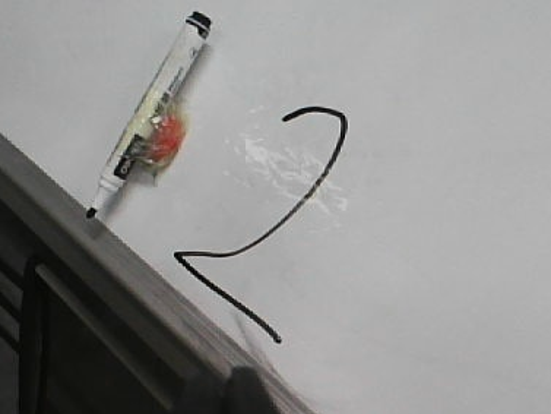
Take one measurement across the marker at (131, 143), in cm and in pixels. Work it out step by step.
True size ≈ 13.7 cm
Edge pixels: (90, 217), (204, 16)
Size in pixels = √((204 − 90)² + (217 − 16)²) = 231 px
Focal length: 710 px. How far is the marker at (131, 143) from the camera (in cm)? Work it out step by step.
Distance from the camera = focal length × true size / size in pixels = 710 × 13.7 / 231 = 42.1 cm
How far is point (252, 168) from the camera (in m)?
0.402
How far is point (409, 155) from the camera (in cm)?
35.4
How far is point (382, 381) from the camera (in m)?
0.335
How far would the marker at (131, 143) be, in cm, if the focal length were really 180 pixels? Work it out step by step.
Distance from the camera = focal length × true size / size in pixels = 180 × 13.7 / 231 = 10.7 cm
